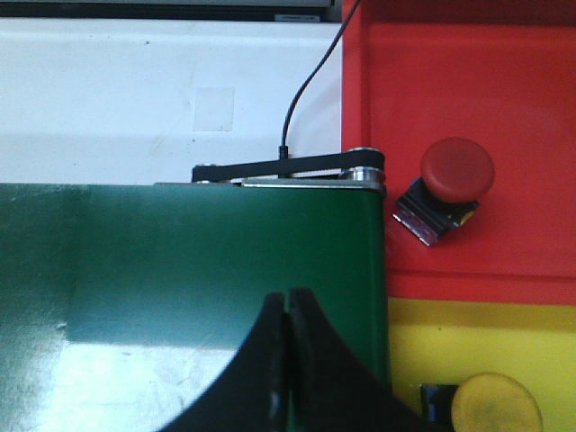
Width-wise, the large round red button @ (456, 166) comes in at 4 cm.
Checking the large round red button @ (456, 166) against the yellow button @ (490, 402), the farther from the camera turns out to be the large round red button.
